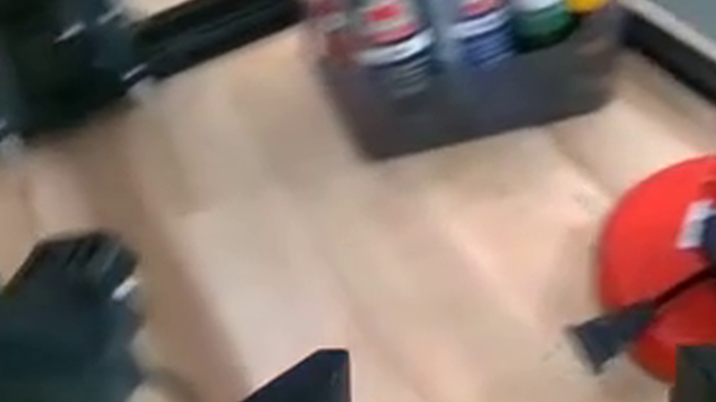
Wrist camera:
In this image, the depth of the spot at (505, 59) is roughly 49.2cm.
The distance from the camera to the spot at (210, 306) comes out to 48.1cm.
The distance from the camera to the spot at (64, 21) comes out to 63.8cm.
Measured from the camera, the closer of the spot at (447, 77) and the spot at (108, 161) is the spot at (447, 77).
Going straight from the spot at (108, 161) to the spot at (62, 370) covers 32.7cm.
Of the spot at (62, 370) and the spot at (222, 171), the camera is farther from the spot at (222, 171).
